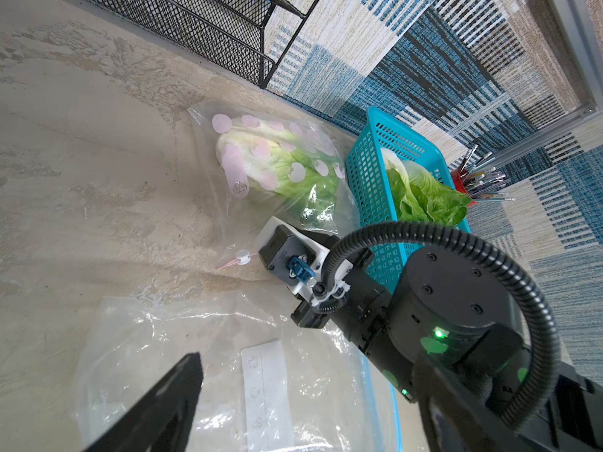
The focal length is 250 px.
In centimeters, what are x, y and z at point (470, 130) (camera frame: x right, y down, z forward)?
(45.8, -24.2, 66.4)

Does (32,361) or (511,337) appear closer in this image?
(511,337)

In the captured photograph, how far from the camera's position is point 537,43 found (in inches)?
18.12

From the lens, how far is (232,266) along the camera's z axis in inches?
12.30

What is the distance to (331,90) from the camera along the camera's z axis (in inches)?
20.31

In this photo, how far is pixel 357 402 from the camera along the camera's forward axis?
344 mm

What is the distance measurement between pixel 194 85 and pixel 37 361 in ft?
1.132

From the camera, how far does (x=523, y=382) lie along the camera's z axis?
115mm

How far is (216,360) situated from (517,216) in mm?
854

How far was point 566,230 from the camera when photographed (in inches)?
24.75

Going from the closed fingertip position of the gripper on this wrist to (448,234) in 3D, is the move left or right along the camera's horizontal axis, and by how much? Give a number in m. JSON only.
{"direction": "right", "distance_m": 0.061}

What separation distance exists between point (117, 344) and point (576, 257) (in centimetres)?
92.8

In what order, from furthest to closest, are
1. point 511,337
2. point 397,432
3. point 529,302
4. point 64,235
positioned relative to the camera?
point 397,432 → point 64,235 → point 511,337 → point 529,302

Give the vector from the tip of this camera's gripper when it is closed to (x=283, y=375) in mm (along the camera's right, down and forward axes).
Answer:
(-23, 116, 205)

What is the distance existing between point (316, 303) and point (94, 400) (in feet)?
0.636

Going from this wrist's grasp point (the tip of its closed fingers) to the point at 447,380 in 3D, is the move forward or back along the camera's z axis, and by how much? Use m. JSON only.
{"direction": "back", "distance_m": 0.019}

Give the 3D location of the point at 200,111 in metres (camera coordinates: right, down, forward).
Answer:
(-0.145, -0.155, 0.365)

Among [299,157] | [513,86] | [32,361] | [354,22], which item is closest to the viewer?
[32,361]

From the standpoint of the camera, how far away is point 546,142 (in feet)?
2.189

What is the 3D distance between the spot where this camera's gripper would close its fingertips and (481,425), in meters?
0.054

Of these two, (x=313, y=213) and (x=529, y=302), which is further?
(x=313, y=213)

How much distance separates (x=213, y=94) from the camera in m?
0.391

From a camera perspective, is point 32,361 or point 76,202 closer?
point 32,361

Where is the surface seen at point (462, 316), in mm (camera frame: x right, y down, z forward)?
(93, 49, 145)

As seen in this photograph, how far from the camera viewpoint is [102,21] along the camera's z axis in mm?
327

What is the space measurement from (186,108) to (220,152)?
3.79 inches

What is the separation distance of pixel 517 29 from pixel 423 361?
618 millimetres
